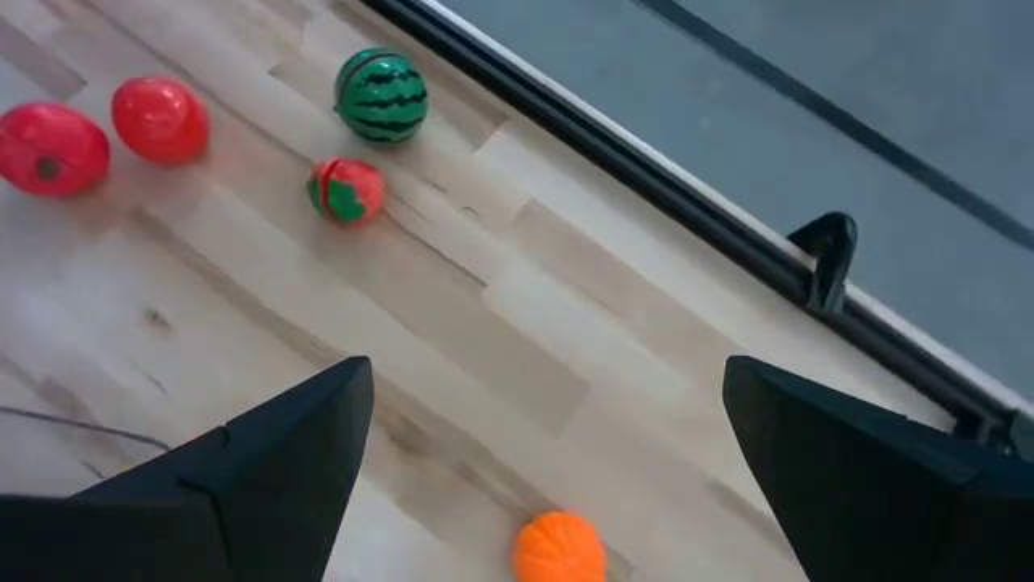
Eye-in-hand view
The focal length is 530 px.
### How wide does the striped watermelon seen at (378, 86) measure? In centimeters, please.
5.9

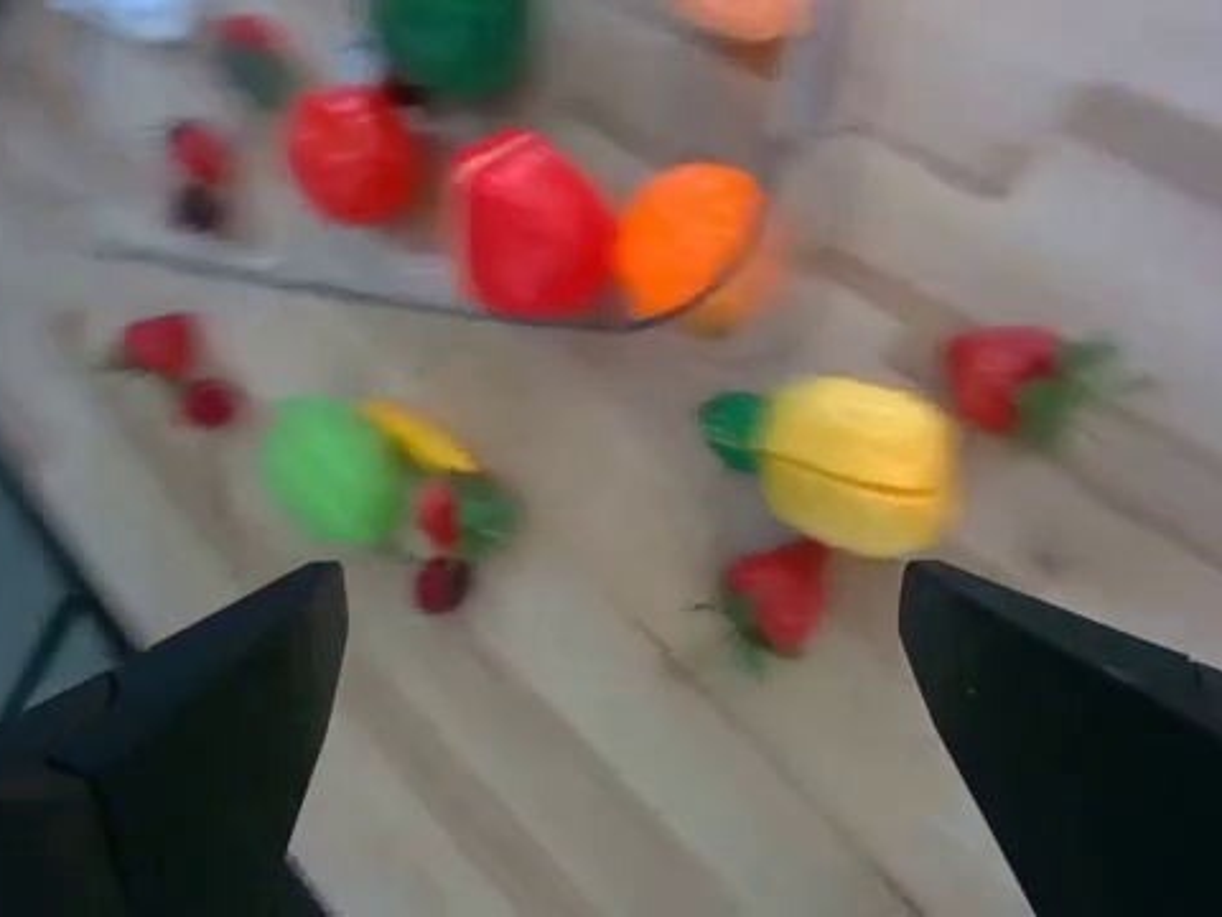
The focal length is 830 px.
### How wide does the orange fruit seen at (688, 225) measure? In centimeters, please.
4.7

